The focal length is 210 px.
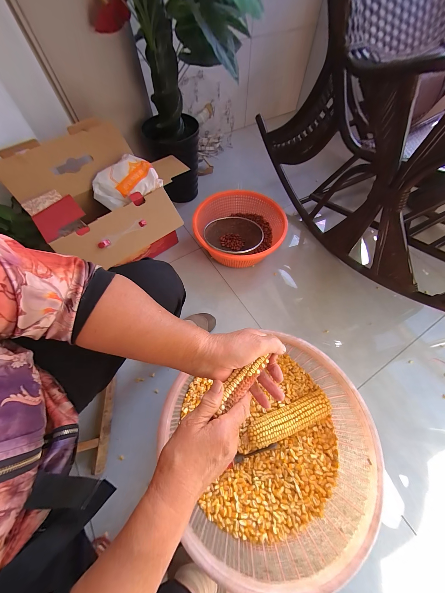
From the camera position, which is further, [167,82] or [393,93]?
[167,82]

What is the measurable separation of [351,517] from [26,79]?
1.311m

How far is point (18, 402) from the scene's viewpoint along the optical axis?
0.186 m

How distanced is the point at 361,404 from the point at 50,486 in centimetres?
45.5

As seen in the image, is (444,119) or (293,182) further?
(293,182)

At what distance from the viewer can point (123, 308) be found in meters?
0.260

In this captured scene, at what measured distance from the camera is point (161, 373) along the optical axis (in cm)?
69.7

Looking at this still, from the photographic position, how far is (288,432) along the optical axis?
380 mm

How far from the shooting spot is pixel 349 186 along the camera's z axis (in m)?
0.905

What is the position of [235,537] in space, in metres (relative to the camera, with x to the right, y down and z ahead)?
(0.021, 0.391, 0.335)

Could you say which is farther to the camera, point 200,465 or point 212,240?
point 212,240

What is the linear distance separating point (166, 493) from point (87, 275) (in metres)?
0.253

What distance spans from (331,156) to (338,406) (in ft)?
3.548

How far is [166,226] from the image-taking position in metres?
0.709

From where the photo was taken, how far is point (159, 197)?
0.696 m

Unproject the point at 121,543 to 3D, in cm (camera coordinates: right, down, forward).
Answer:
(-9.1, 22.3, 18.6)

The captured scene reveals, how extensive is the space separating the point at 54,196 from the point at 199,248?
50.8cm

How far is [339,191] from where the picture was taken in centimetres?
93.0

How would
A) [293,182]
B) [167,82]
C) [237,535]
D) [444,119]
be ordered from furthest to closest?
[293,182] > [167,82] > [444,119] > [237,535]

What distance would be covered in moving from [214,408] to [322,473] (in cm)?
29.5

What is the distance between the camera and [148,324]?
26.4 centimetres

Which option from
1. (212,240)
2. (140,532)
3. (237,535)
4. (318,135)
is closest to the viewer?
(140,532)

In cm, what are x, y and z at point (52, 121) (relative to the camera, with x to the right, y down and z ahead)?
(-58.7, -60.5, 71.4)
